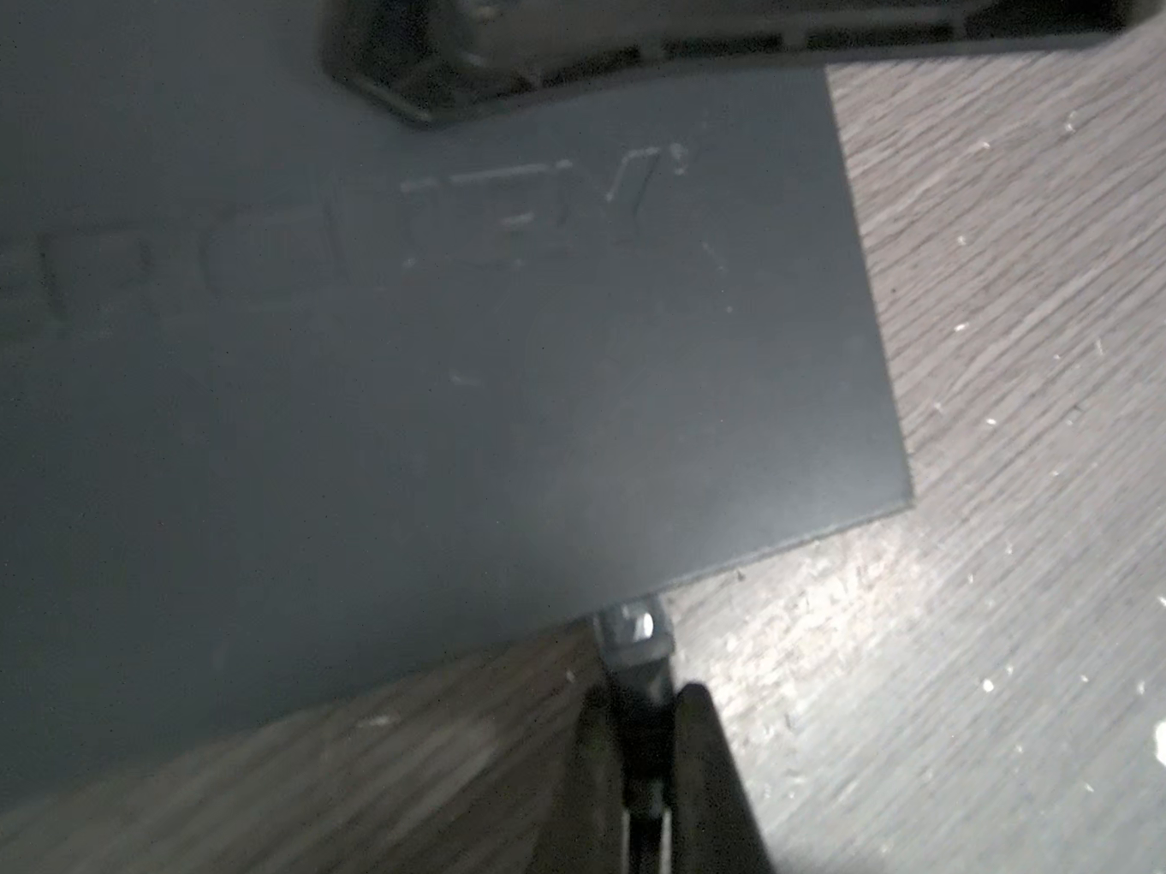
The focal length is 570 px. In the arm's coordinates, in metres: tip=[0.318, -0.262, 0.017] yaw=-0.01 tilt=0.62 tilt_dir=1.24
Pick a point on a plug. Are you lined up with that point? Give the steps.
Plug: pixel (633, 627)
Spot straight below the gripper: (634, 725)
Offset right in the picture ≈ -0.002 m
Offset up in the picture ≈ 0.017 m
Picture right, in the arm's axes = (cos(yaw), sin(yaw)) = (cos(-0.01), sin(-0.01)) = (1.000, -0.010)
Picture up, in the arm's axes = (-sin(yaw), cos(yaw)) = (0.010, 1.000)
Move = offset right × picture right + offset up × picture up = -0.002 × (1.000, -0.010) + 0.017 × (0.010, 1.000) = (-0.002, 0.017) m
Goal = tip + move = (0.318, -0.262) + (-0.002, 0.017) = (0.316, -0.245) m
Length of the move = √((-0.002)² + 0.017²) = 0.017 m
Lined up (within 0.02 m)? 0.017 < 0.02, so yes
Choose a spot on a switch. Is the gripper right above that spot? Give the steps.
Switch: pixel (331, 348)
Spot straight below the gripper: (634, 725)
Offset right in the picture ≈ -0.044 m
Offset up in the picture ≈ 0.054 m
Picture right, in the arm's axes = (cos(yaw), sin(yaw)) = (cos(-0.01), sin(-0.01)) = (1.000, -0.010)
Picture up, in the arm's axes = (-sin(yaw), cos(yaw)) = (0.010, 1.000)
Move = offset right × picture right + offset up × picture up = -0.044 × (1.000, -0.010) + 0.054 × (0.010, 1.000) = (-0.043, 0.054) m
Goal = tip + move = (0.318, -0.262) + (-0.043, 0.054) = (0.275, -0.208) m
Length of the move = √((-0.043)² + 0.054²) = 0.069 m
Lined up (within 0.02 m)? 0.069 ≥ 0.02, so no
